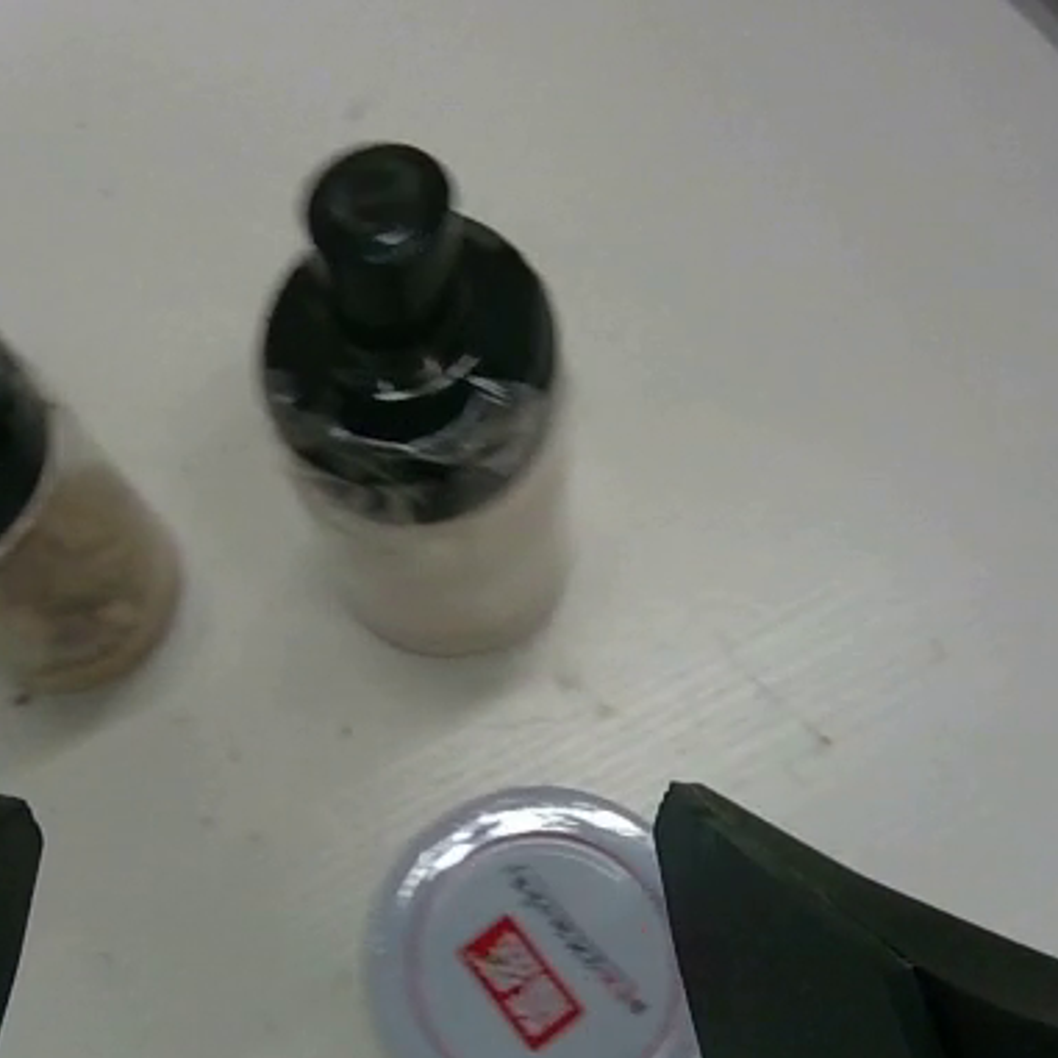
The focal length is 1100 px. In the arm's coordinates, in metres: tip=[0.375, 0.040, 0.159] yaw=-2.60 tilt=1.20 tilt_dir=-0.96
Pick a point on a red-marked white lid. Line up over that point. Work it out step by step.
Red-marked white lid: at (540, 967)
Spot straight below the gripper: (397, 866)
Offset right in the image ~ 0.023 m
Offset up in the image ~ -0.018 m
Image right, in the arm's axes = (cos(yaw), sin(yaw)) = (cos(-2.60), sin(-2.60)) = (-0.857, -0.516)
Image up, in the arm's axes = (-sin(yaw), cos(yaw)) = (0.516, -0.857)
Move = offset right * image right + offset up * image up = 0.023 * (-0.857, -0.516) + (-0.018) * (0.516, -0.857) = (-0.029, 0.004) m
Goal = tip + move = (0.375, 0.040) + (-0.029, 0.004) = (0.346, 0.044) m
Distance to move = sqrt((-0.029)**2 + 0.004**2) = 0.029 m
Already lined up (within 0.02 m)? 0.029 >= 0.02, so no
